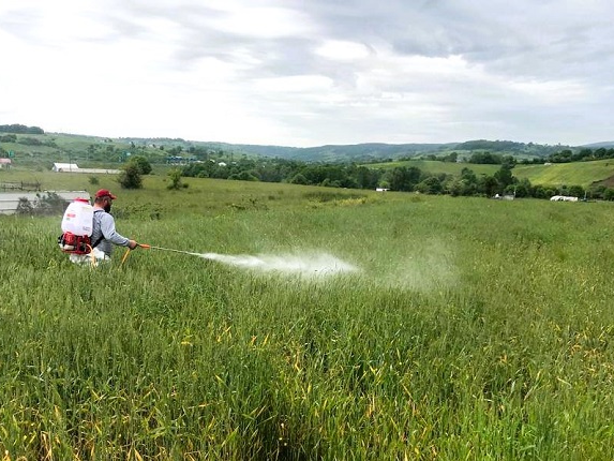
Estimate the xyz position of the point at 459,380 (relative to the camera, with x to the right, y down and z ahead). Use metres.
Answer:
(1.44, 1.42, 4.10)

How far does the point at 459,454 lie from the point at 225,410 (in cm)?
161

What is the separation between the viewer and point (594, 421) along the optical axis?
11.2 feet

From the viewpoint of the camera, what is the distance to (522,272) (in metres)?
9.18

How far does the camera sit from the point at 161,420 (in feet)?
9.48

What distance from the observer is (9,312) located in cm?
440

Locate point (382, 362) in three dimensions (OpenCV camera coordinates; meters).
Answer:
(0.73, 1.30, 4.20)

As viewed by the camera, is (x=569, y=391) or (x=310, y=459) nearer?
(x=310, y=459)

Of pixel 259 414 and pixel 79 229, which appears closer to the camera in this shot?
pixel 259 414

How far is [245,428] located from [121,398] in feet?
3.17

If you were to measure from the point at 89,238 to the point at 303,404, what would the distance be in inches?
201

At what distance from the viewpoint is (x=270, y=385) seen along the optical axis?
11.3ft

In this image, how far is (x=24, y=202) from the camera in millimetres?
32919

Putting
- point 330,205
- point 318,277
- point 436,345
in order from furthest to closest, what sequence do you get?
point 330,205, point 318,277, point 436,345

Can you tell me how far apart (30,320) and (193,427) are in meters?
2.56

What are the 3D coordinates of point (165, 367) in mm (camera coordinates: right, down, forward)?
(-1245, 1201, 3640)

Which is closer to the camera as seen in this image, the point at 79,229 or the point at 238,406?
the point at 238,406

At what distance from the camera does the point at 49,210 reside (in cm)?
3298

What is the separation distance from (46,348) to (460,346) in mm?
4269

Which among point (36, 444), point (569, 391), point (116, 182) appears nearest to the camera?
point (36, 444)

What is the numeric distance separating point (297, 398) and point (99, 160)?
236 feet

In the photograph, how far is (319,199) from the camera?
5890 centimetres

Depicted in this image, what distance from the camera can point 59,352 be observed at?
3648mm
